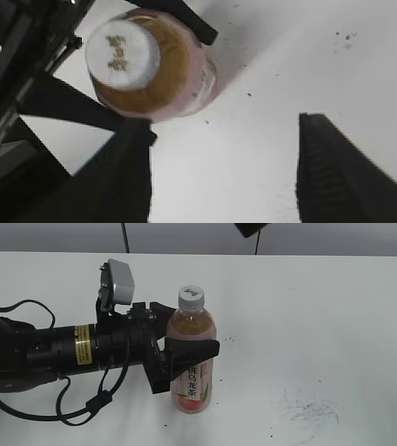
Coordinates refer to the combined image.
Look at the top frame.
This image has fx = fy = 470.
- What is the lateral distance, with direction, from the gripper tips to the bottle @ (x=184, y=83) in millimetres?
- 18 millimeters to the left
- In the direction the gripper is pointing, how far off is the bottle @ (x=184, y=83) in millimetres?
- About 103 millimeters
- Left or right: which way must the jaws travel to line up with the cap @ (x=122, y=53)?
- Left
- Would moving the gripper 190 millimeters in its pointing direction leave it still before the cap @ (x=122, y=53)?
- No
